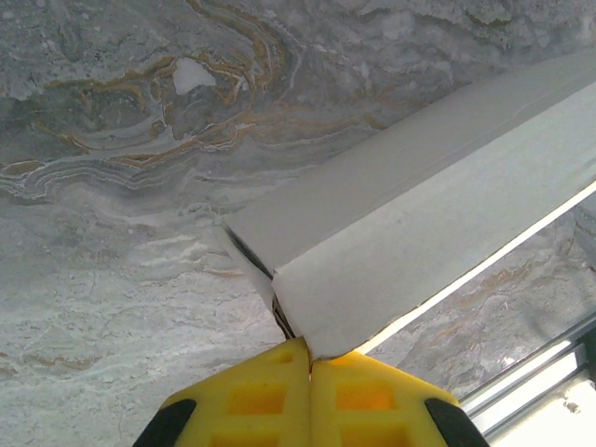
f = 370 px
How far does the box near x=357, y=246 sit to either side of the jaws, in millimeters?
Right 15 millimeters

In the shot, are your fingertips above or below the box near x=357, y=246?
Below

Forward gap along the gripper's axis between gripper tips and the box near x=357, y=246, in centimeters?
2.7 centimeters

